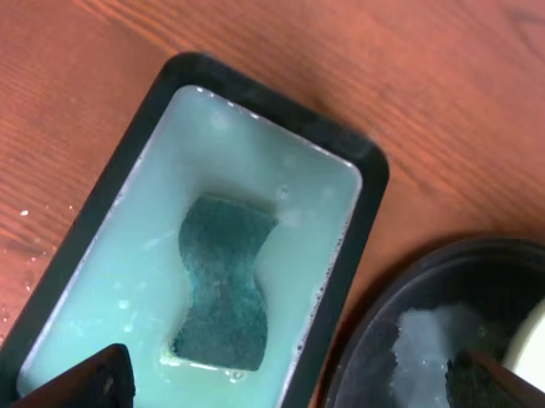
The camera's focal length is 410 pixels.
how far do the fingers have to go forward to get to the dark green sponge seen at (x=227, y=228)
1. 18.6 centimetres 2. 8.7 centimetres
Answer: 1
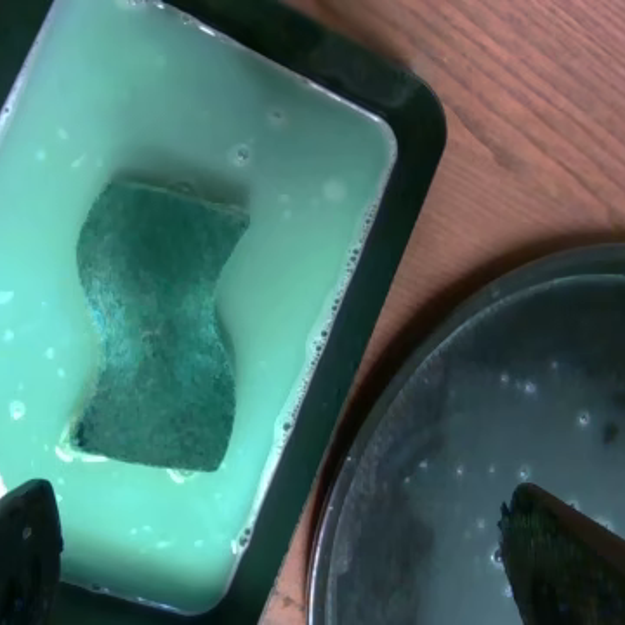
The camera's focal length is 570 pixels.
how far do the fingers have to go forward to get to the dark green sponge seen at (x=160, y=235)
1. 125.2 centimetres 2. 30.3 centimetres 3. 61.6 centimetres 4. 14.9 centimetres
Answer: 4
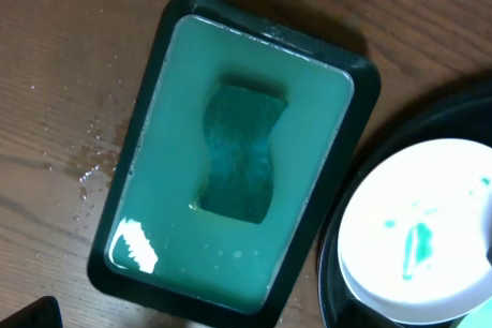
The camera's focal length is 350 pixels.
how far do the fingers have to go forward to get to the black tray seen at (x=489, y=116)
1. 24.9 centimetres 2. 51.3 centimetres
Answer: 1
